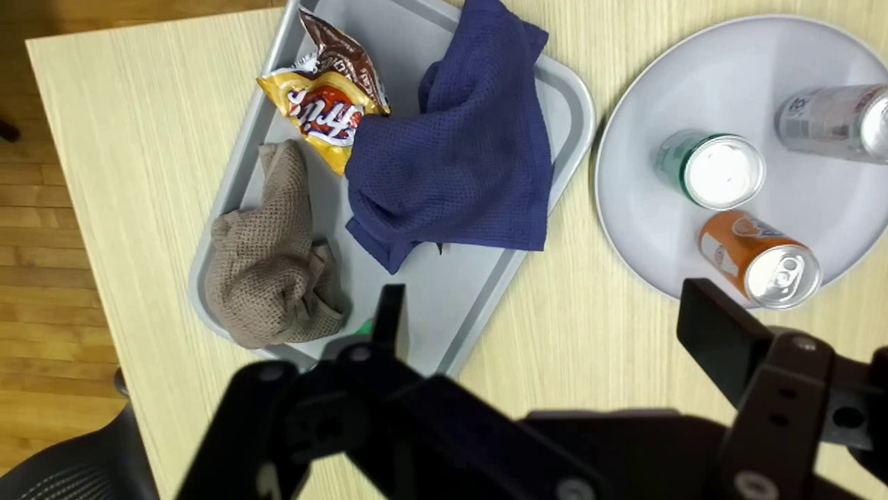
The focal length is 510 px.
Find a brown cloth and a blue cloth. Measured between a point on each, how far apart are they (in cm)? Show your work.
Brown cloth: at (272, 280), depth ≈ 47.0 cm
Blue cloth: at (448, 169), depth ≈ 44.2 cm
Offset in the image plane ≈ 19.1 cm
Depth offset = 47.0 - 44.2 = 2.8 cm
Distance = √(offset in the image plane² + depth offset²) = √(19.1² + 2.8²) = 19.3 cm
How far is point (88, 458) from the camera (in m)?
0.870
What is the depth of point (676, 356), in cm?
52.4
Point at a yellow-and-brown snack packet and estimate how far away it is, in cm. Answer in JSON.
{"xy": [325, 91], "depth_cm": 46.2}
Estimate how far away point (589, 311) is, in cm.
52.2
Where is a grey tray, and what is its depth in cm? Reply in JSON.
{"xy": [458, 280], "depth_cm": 52.7}
